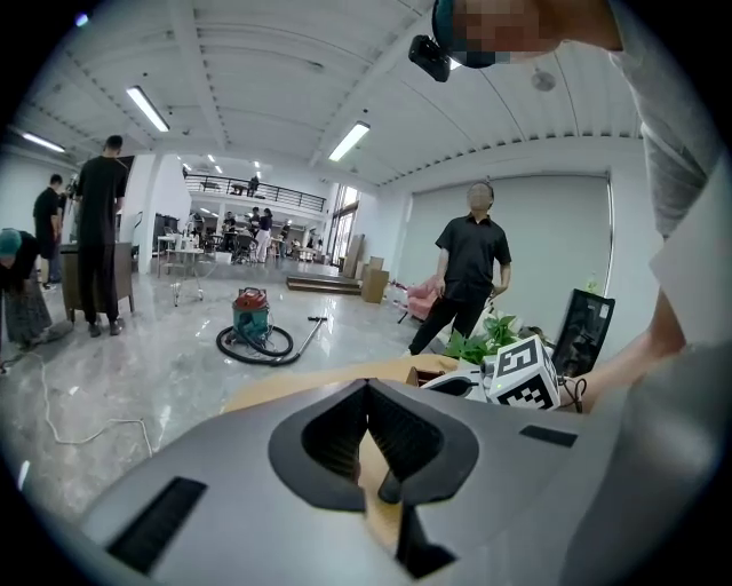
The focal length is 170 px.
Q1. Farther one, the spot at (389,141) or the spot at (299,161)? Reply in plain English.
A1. The spot at (299,161) is the farther one.

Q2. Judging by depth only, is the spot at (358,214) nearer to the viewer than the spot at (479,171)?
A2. nope

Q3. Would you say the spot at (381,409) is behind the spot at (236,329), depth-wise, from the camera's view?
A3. nope

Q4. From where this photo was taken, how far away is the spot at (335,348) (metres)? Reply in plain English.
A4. The spot at (335,348) sits about 1.60 metres away.

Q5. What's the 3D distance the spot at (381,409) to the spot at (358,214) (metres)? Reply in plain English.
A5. Around 5.63 metres.

